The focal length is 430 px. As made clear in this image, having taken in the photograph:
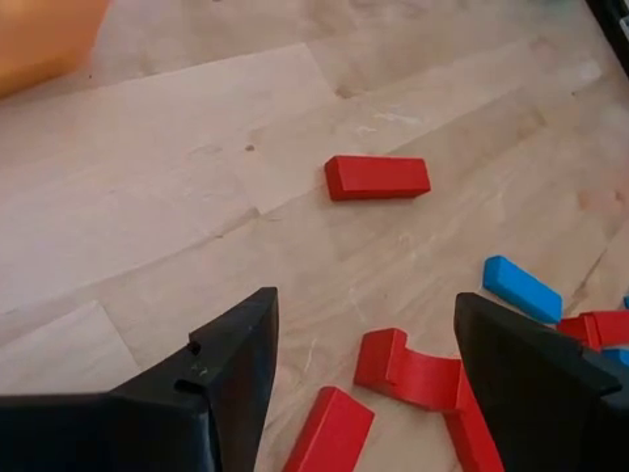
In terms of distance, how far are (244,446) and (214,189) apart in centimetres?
17.4

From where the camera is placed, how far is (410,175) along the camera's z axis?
29.0 cm

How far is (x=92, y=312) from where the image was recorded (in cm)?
19.0

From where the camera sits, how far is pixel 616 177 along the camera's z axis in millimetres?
488

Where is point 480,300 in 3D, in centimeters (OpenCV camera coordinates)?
(3.9, 1.5, 9.7)

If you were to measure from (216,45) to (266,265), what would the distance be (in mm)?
139

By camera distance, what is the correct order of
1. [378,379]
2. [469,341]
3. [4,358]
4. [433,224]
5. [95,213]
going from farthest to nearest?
[433,224]
[378,379]
[95,213]
[4,358]
[469,341]

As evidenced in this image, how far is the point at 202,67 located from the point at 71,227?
4.71 inches

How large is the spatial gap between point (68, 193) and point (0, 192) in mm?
25

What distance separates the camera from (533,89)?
17.57 inches

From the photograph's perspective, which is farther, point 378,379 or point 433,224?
point 433,224

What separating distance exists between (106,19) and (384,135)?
186mm

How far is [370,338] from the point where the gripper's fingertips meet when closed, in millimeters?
144

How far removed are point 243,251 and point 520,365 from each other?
0.174m

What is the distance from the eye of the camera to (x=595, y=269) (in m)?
0.405

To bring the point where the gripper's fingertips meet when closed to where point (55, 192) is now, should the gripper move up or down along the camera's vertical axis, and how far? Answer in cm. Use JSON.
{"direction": "up", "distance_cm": 4.0}

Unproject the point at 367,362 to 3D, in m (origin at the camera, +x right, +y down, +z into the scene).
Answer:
(0.030, 0.071, 0.238)

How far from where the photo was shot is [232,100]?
25.6cm

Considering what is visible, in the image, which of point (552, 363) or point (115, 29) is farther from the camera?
point (115, 29)

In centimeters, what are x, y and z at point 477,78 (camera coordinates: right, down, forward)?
(15.4, -14.9, 39.5)

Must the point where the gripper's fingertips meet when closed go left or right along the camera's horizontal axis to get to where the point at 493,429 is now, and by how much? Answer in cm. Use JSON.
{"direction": "right", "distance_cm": 2.3}

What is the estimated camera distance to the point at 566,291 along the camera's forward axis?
1.212ft

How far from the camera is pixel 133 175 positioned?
0.215m

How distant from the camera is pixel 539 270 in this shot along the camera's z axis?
35.8 centimetres

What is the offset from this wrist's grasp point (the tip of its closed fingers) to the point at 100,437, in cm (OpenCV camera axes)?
(-3.2, -0.3, -7.3)

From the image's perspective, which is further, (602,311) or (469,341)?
(602,311)

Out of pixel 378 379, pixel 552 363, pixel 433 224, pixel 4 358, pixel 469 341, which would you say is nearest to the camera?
pixel 552 363
